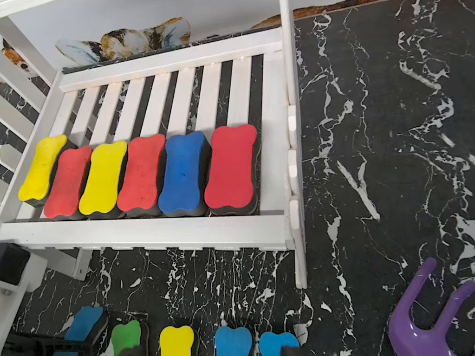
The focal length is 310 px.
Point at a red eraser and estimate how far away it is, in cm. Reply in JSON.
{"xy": [62, 207], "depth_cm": 28.3}
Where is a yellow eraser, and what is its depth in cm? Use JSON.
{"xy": [176, 338], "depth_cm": 33.1}
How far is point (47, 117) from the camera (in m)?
0.36
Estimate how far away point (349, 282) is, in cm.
32.0
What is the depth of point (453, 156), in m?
0.34
